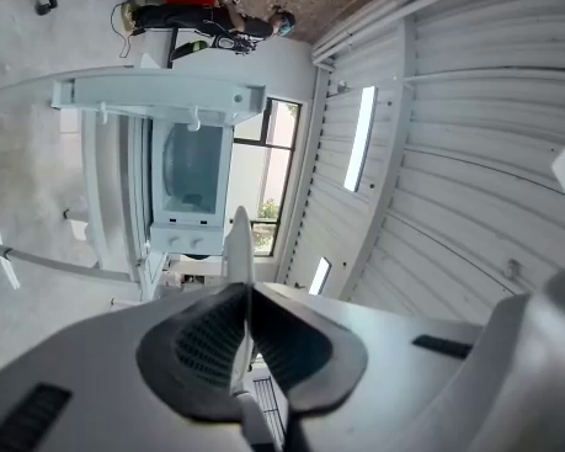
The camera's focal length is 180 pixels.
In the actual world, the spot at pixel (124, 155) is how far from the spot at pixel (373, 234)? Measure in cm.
About 230 centimeters apart.
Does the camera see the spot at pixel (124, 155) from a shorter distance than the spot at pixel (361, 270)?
yes
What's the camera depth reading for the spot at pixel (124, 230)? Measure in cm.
42 centimeters, roughly.
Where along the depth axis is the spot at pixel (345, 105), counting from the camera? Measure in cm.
That's 255 centimeters.
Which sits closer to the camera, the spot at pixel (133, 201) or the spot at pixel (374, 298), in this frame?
The spot at pixel (133, 201), by the look of it.
